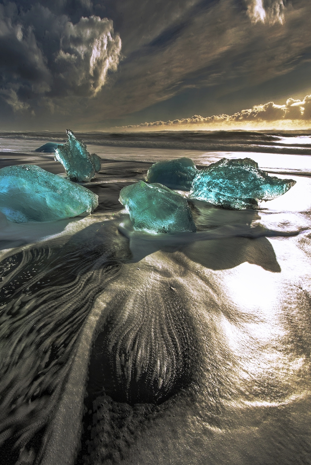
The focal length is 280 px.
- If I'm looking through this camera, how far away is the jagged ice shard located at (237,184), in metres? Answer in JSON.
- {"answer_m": 3.070}
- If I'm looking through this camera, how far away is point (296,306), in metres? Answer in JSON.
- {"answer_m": 1.605}
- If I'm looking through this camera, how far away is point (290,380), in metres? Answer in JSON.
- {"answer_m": 1.264}
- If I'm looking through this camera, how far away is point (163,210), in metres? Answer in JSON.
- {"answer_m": 2.402}
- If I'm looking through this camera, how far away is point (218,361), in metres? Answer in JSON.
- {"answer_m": 1.323}
